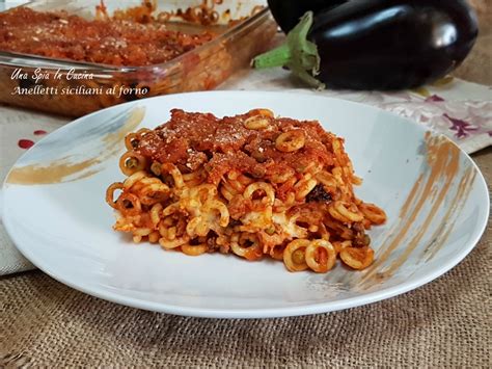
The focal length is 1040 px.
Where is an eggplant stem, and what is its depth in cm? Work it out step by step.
Position in the image: (296, 54)
Edges: (285, 66), (312, 15)
Size in pixels = √((312 - 285)² + (66 - 15)²) = 58 px
Real size ≈ 3.5 cm
Distance = focal length · real size / size in pixels = 1040 · 3.5 / 58 = 62.8 cm
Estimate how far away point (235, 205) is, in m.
0.404
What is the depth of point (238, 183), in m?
0.406
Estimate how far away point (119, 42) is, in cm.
61.4
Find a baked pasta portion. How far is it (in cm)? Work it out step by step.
Position in the image: (245, 190)
Edges: (120, 167), (384, 213)
Size in pixels = √((384 - 120)² + (213 - 167)²) = 268 px
Real size ≈ 10.6 cm
Distance = focal length · real size / size in pixels = 1040 · 10.6 / 268 = 41.1 cm
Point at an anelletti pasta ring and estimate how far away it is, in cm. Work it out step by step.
Position in the image: (321, 256)
Edges: (316, 240), (325, 272)
Size in pixels = √((325 - 316)² + (272 - 240)²) = 33 px
Real size ≈ 1.3 cm
Distance = focal length · real size / size in pixels = 1040 · 1.3 / 33 = 41.0 cm
